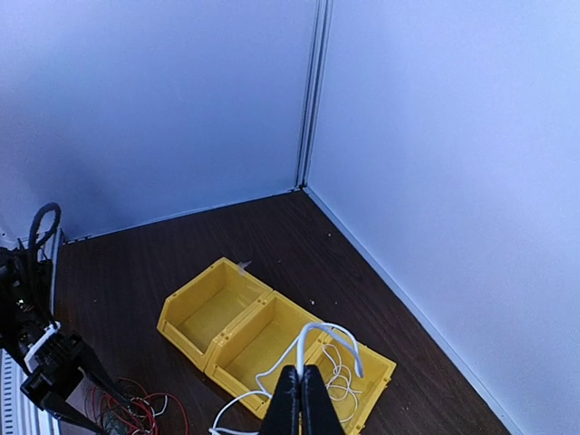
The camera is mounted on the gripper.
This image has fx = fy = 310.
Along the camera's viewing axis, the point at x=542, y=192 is 34 cm out.
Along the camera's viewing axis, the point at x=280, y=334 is 53 cm out.
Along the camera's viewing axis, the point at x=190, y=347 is 45 cm out.
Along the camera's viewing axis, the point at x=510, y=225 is 40 cm out.
